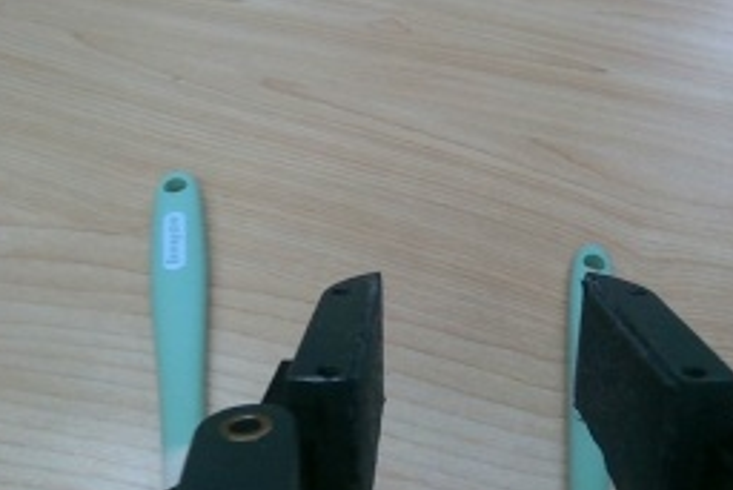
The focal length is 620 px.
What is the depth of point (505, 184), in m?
0.238
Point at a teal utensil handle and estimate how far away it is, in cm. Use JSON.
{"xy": [178, 224], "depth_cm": 20.5}
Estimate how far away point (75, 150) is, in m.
0.234
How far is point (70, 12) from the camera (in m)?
0.283
